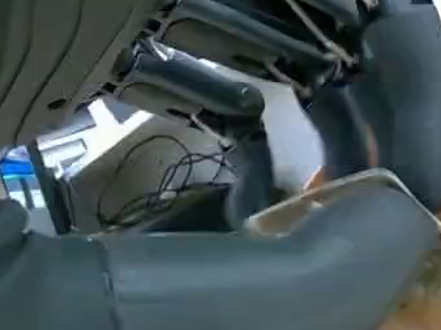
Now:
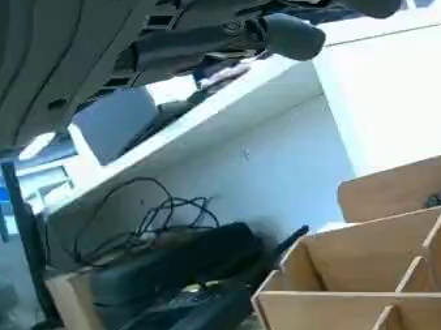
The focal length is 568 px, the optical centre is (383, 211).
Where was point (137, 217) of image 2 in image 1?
[157, 176]
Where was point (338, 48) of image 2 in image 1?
out of view
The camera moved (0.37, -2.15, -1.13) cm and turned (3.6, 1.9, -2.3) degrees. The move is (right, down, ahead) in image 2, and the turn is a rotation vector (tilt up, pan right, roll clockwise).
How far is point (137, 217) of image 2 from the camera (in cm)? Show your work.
Same point in image 1: (157, 176)
Lens distortion: small
Without the rotation = (157, 176) rotated by (-3.6, -1.9, 2.3) degrees = (136, 202)
Disparity in y = 202 − 217 = -15 px
Pixels from centre = 202 − 211 = -9 px
Depth = (focal length × move down − pixels from centre × move ahead) / disparity = (568 × (-2.15) − (-9) × (-1.13)) / (-15) = (-1221.2 − 10.17) / (-15) = -1231.37 / (-15) = 82.1 cm
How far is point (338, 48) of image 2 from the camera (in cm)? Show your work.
Same point in image 1: out of view, so can't triangulate
Depth by eye ≈ 39.2 cm
